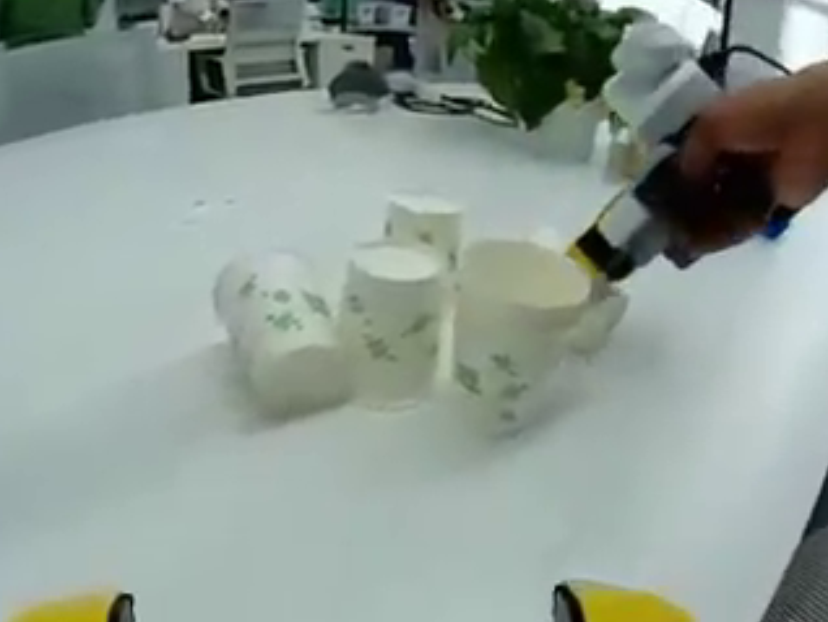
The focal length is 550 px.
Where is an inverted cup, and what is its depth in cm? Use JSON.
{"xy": [394, 324], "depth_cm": 30.5}
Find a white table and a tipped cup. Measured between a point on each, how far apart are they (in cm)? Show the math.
White table: at (14, 420), depth ≈ 30.9 cm
Tipped cup: at (282, 337), depth ≈ 30.2 cm
Difference in the image plane ≈ 18.6 cm
Depth difference = 30.9 − 30.2 = 0.7 cm
Total distance = √(difference in the image plane² + depth difference²) = √(18.6² + 0.7²) = 18.6 cm
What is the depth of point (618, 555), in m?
0.241
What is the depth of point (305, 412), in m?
0.328
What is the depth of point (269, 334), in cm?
30.4
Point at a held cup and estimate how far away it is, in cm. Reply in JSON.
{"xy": [516, 331], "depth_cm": 26.5}
